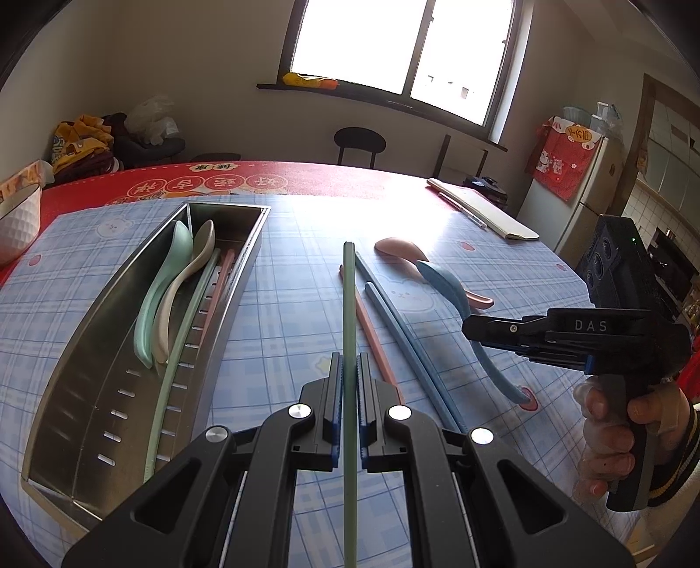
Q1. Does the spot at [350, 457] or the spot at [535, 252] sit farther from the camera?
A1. The spot at [535, 252].

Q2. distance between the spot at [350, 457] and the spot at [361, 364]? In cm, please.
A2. About 4.8 cm.

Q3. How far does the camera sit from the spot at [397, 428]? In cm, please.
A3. About 7.6 cm.

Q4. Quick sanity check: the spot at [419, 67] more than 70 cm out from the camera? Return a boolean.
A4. True

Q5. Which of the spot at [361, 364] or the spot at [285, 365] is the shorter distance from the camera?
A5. The spot at [361, 364].

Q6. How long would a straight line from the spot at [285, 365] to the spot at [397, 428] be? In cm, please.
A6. About 10.6 cm.

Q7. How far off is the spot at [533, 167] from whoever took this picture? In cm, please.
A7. About 144.3 cm.

